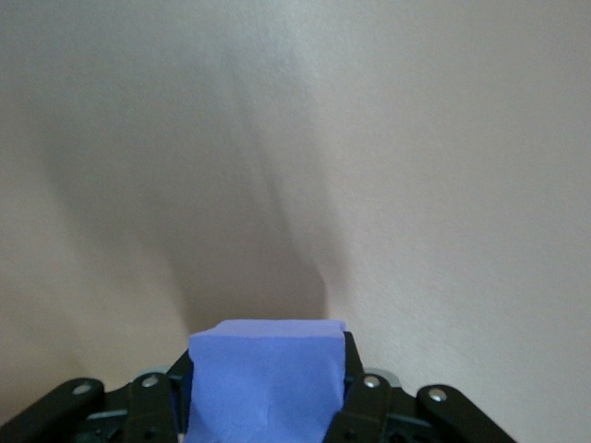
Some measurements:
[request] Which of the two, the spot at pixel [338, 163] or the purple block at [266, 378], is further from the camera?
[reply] spot at pixel [338, 163]
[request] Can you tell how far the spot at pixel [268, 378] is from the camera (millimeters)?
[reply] 120
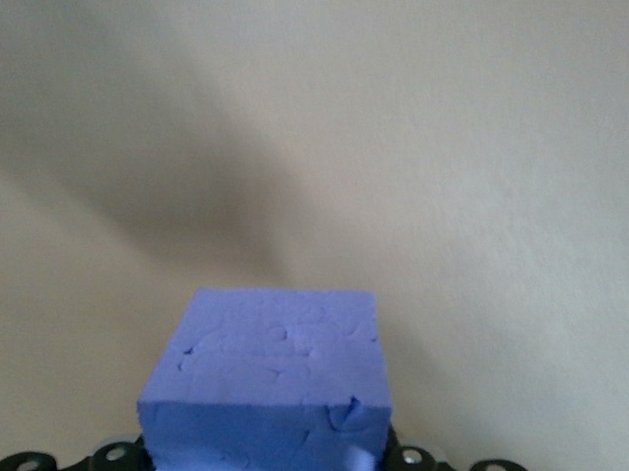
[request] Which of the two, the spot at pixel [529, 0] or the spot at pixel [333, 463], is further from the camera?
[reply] spot at pixel [529, 0]
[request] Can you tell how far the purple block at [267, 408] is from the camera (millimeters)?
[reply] 103
